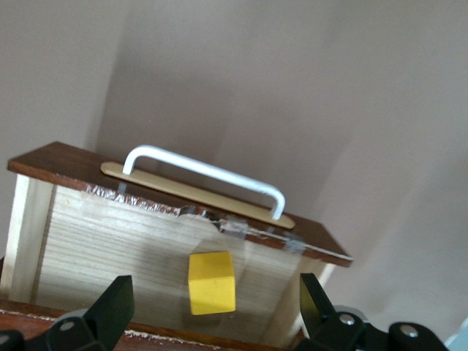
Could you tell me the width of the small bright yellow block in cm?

4.8

